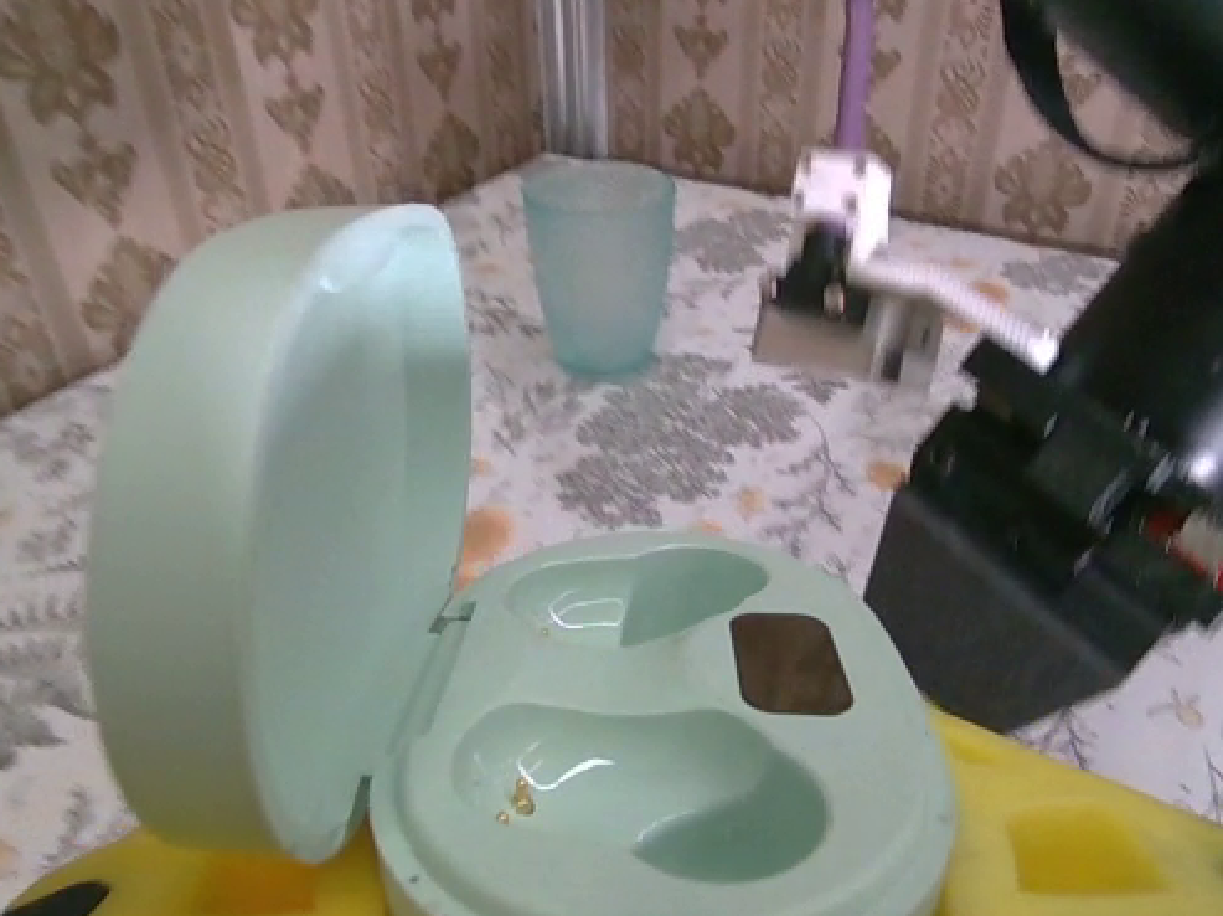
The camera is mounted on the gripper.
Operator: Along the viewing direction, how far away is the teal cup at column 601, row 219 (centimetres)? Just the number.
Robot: 45.4
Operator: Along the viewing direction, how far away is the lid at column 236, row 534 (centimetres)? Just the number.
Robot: 4.4
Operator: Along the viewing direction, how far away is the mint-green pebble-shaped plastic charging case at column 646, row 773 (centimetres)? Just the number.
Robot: 6.8
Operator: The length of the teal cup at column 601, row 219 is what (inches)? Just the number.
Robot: 4.5
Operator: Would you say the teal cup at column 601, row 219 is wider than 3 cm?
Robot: Yes
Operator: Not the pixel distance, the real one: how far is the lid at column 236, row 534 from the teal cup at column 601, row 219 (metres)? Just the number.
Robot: 0.422
